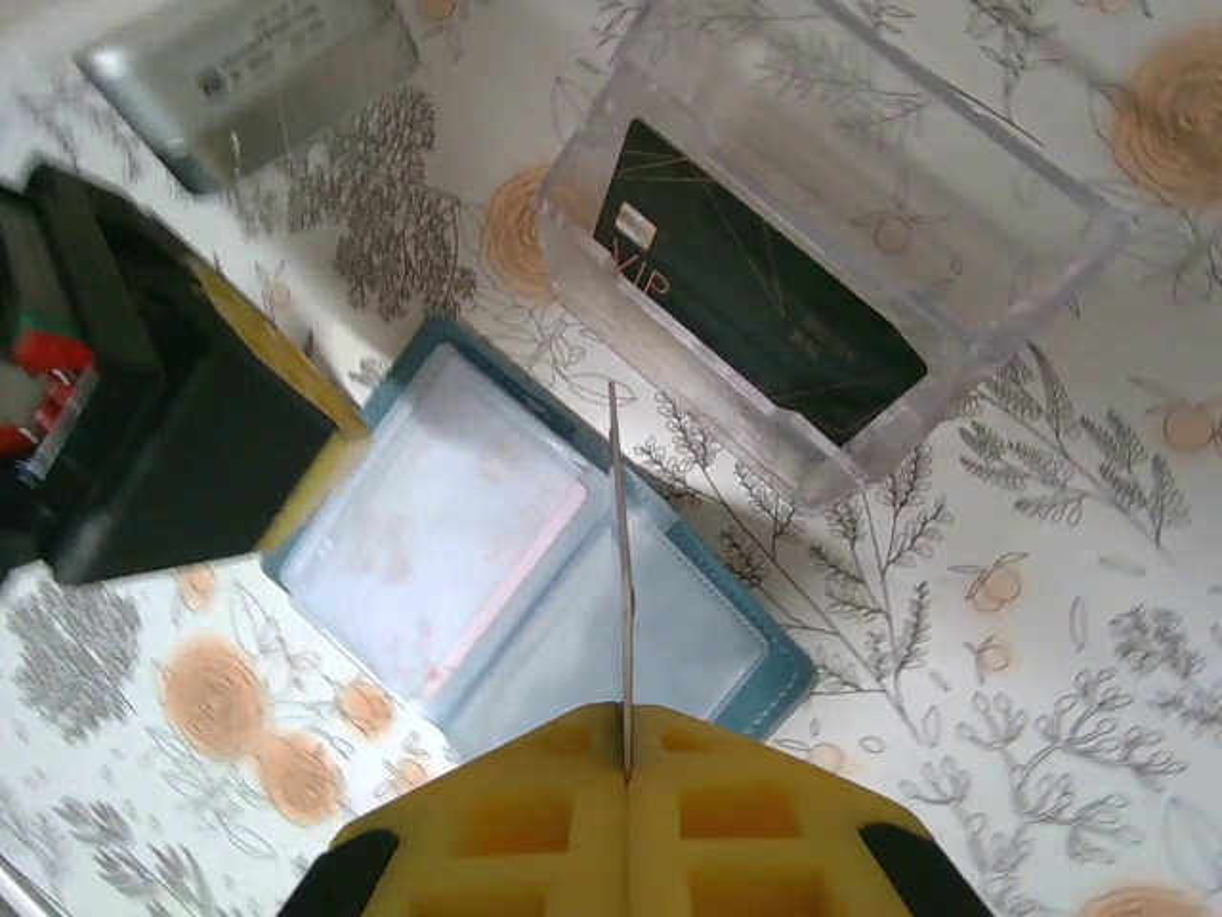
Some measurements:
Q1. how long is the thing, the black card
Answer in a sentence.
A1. The estimated length of the black card is 8.2 cm.

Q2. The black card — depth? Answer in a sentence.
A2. The z-distance from the camera to the black card is 16.8 cm.

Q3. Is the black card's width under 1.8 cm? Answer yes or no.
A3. no

